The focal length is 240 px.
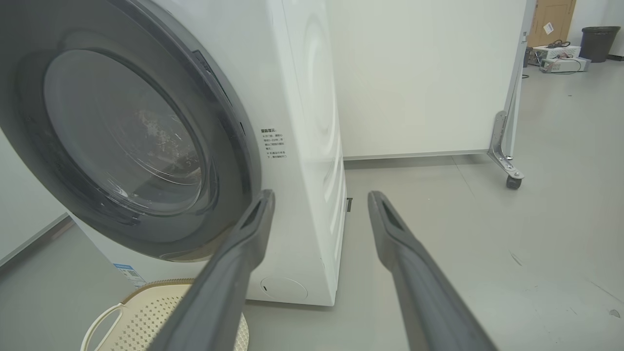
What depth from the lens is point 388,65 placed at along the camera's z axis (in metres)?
0.78

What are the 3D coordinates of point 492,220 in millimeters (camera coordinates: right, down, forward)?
(527, 137, 681)

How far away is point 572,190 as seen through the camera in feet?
2.36

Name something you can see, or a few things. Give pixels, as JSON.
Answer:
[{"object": "black bin", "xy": [598, 41]}]

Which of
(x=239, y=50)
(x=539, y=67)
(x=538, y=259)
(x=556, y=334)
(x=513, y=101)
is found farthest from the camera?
(x=539, y=67)

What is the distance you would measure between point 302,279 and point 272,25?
0.43m

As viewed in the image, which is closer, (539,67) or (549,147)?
(549,147)

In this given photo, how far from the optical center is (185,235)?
1.247ft

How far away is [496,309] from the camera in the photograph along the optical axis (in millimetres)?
483

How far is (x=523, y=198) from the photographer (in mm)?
730

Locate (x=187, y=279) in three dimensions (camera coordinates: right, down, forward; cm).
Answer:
(-26.4, 23.1, 52.1)

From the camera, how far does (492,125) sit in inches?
32.62

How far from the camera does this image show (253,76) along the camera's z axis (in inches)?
10.94

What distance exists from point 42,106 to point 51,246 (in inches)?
41.63

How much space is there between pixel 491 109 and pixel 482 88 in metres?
0.09

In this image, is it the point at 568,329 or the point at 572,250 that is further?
the point at 572,250

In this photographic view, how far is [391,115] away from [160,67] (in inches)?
30.05

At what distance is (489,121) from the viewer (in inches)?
32.39
